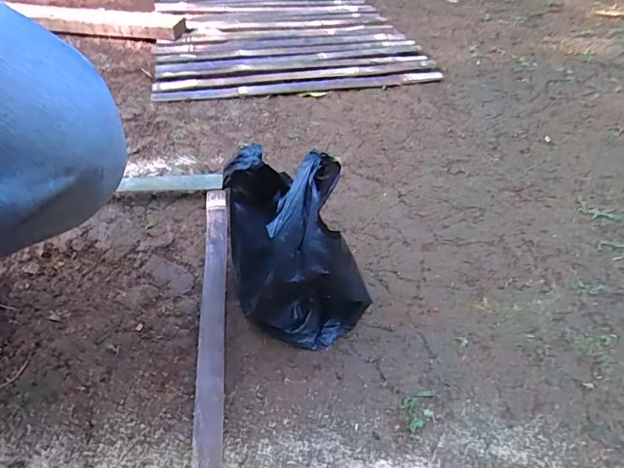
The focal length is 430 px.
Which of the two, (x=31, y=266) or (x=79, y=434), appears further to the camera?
(x=31, y=266)

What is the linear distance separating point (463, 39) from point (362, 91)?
1.559ft

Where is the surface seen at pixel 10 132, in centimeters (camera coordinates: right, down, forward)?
(-18.7, -6.3, 25.8)

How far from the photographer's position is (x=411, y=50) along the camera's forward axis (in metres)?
1.098

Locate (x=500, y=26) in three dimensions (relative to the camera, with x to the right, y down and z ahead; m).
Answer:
(0.540, -0.596, 1.265)

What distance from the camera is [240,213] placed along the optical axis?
45.6 cm

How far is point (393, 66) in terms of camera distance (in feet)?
3.351

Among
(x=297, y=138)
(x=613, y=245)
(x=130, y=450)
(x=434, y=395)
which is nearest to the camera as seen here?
(x=130, y=450)

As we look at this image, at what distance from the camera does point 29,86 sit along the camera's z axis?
0.266 m

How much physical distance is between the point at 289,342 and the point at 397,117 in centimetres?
57.3

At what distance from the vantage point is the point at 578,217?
2.249 ft

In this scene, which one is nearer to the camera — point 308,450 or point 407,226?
point 308,450

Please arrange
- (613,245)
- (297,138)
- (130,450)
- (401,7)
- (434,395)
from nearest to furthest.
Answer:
(130,450), (434,395), (613,245), (297,138), (401,7)

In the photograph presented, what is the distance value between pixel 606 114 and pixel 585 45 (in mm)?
416

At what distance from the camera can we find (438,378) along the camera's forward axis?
1.552 feet

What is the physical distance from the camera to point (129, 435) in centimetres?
40.3

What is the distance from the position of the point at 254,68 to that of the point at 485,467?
2.950 feet

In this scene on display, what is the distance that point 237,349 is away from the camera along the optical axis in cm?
48.1

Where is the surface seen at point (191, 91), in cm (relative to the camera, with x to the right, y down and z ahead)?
(-26.2, -31.1, 92.5)

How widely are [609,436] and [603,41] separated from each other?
1234 millimetres

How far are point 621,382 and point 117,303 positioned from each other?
584 millimetres

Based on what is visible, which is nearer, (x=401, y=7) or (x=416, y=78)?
(x=416, y=78)

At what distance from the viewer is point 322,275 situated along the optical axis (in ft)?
1.249
